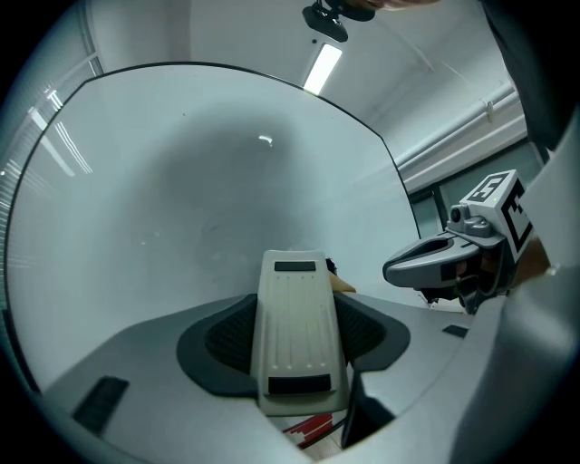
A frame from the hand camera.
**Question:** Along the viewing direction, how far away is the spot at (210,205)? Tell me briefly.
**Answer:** The camera depth at the spot at (210,205) is 15.4cm.

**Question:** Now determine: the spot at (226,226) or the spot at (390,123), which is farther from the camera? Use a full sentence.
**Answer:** Between the spot at (226,226) and the spot at (390,123), the object deeper in the scene is the spot at (390,123).

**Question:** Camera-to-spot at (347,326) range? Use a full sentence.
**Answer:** From the viewpoint of this photo, the spot at (347,326) is 6.8cm away.

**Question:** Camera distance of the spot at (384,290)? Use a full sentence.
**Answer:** From where the picture was taken, the spot at (384,290) is about 26.3cm away.

